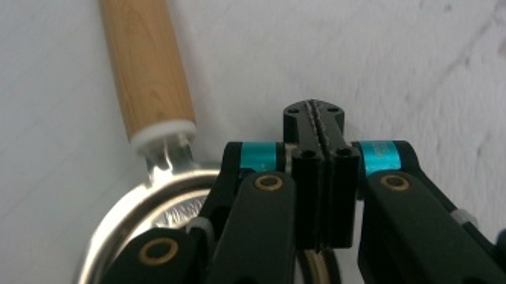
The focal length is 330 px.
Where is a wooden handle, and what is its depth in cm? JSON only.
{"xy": [139, 41], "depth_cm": 11.0}
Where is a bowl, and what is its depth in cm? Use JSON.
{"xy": [116, 228], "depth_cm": 9.3}
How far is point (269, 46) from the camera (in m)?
0.125
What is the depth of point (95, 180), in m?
0.113
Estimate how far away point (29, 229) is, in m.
0.109
